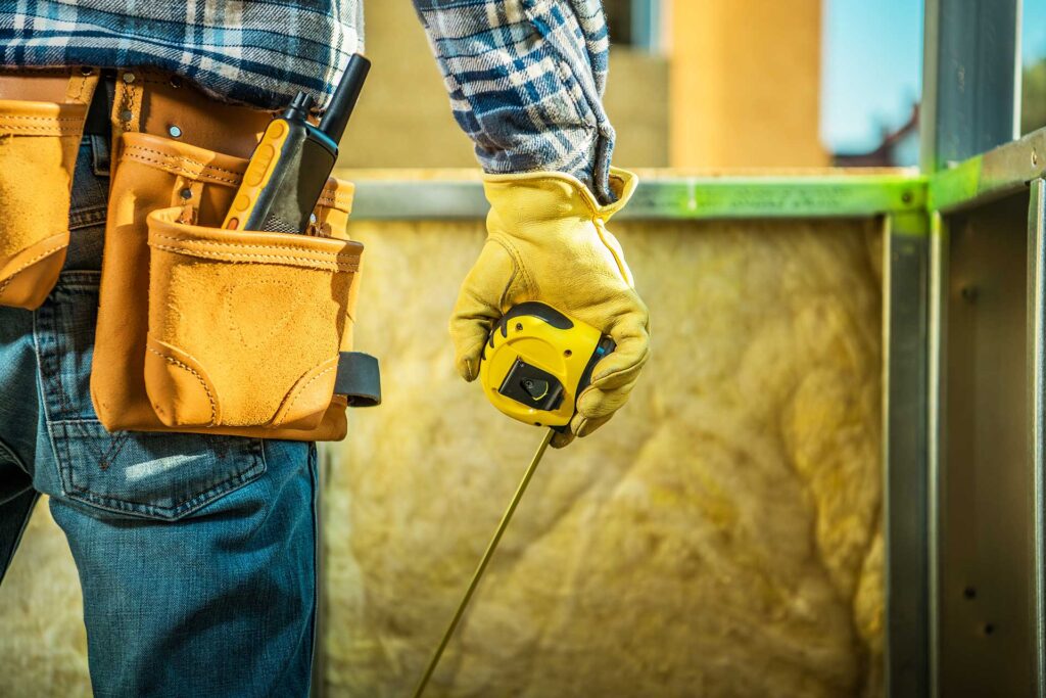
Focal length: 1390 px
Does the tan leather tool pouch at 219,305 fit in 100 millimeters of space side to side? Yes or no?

No

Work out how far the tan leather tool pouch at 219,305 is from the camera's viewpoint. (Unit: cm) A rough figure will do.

97 centimeters.

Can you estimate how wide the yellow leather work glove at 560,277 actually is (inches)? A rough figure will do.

roughly 6 inches

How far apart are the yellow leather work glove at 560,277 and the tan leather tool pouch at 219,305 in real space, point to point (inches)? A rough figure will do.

12 inches

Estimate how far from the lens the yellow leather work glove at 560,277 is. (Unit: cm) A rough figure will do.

It's about 114 centimeters away.

